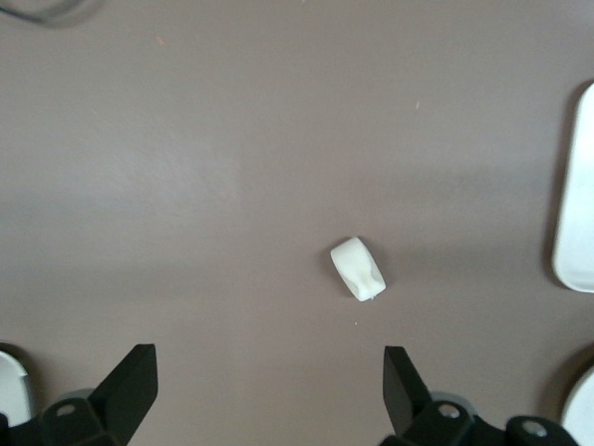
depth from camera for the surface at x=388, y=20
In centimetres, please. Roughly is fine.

39 centimetres

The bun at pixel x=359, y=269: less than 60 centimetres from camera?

yes

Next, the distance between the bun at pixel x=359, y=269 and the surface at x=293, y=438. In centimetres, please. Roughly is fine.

22 centimetres

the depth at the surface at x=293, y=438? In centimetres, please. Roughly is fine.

45 centimetres

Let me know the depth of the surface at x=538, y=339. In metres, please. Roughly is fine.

0.42 metres

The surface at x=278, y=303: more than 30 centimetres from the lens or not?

yes

